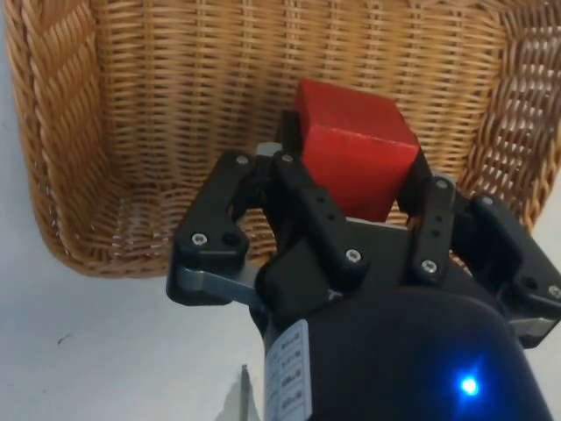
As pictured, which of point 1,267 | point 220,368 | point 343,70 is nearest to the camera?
point 343,70

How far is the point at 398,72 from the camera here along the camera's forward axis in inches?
12.70

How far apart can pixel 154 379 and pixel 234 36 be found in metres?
0.32

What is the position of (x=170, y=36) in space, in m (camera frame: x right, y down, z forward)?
(-0.060, -0.098, 0.287)

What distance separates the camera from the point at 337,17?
0.30 m

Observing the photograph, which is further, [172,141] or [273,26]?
[172,141]

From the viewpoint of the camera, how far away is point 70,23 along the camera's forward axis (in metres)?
0.25

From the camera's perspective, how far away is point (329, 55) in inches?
12.11

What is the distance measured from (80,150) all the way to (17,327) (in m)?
0.19

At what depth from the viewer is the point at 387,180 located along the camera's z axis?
208 mm

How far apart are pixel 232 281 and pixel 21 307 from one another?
313 mm

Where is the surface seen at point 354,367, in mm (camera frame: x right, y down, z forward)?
(14, 29, 106)

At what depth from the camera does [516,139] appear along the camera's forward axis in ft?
1.11

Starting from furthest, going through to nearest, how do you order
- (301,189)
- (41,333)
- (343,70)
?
(41,333)
(343,70)
(301,189)

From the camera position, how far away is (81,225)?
30.0cm

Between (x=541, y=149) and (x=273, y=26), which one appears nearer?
(x=273, y=26)

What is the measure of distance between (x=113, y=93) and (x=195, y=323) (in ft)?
0.70

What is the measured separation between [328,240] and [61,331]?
13.52 inches

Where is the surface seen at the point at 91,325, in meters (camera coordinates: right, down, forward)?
(-0.150, 0.083, 0.422)

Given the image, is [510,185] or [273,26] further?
[510,185]

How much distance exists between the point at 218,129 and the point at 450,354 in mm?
240

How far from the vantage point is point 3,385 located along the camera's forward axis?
44.7 cm

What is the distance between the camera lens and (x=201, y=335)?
0.45 meters
